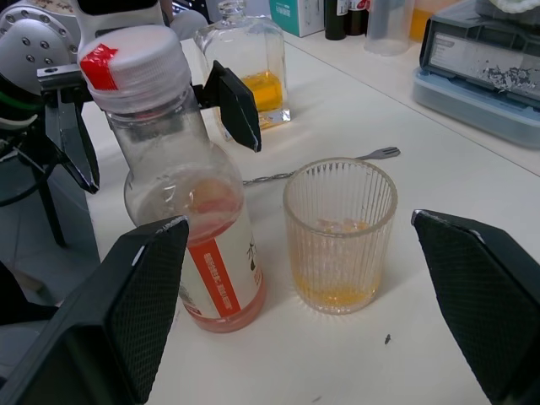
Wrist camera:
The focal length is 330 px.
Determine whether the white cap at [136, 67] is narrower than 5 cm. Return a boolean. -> True
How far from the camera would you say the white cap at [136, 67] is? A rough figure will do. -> 12 cm
